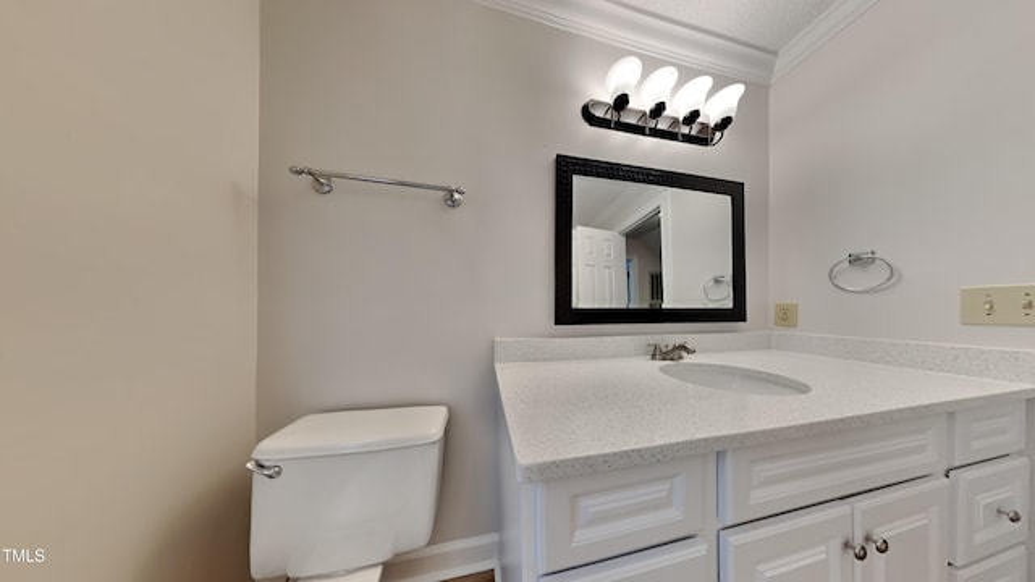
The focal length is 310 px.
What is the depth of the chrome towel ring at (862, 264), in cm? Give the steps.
Opposite edges: (827, 278), (896, 268)
True size ≈ 24.4 cm
Apparent size = √((896 - 827)² + (278 - 268)²) = 70 px
Distance = focal length × true size / apparent size = 310 × 24.4 / 70 = 108.1 cm
